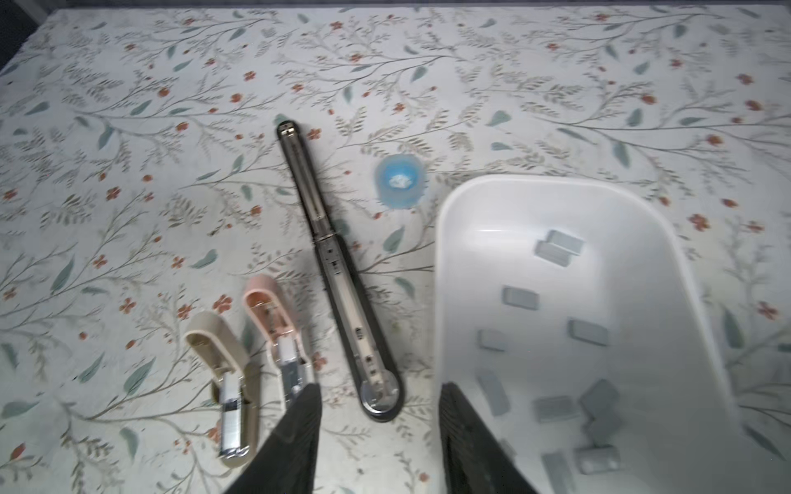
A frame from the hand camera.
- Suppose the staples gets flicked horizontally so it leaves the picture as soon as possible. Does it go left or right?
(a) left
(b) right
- (b)
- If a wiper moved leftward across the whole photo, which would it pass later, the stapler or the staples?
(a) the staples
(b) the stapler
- (b)
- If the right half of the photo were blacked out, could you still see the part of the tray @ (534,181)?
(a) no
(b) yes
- (a)
